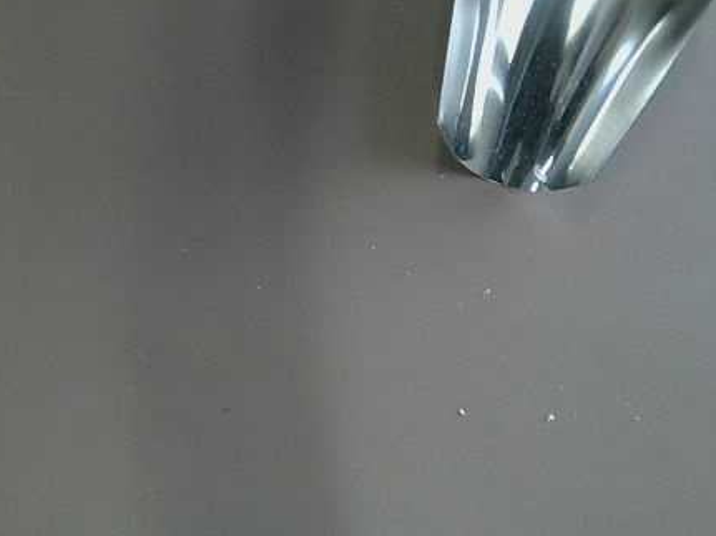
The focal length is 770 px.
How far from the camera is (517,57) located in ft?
1.012

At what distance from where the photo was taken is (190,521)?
355 mm

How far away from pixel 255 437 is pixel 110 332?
0.081 meters

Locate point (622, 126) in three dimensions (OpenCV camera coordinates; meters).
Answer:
(0.105, -0.056, 0.306)

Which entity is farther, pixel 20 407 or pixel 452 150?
pixel 20 407

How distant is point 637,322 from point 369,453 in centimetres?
13.3

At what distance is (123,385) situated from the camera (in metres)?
0.352

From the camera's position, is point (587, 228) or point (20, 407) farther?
point (20, 407)

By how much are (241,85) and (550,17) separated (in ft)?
0.432

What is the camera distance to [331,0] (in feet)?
1.089

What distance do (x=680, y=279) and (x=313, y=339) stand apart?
0.536ft

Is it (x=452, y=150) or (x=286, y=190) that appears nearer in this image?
(x=452, y=150)

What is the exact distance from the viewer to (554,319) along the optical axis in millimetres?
336

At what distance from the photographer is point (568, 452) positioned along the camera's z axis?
34.1 cm

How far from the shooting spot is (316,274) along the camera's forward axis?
13.46 inches

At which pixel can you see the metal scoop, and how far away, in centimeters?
(577,38), 30.4 centimeters

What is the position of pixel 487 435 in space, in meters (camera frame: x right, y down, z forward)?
(0.059, 0.076, 0.343)

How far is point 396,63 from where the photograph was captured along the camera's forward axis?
1.090ft
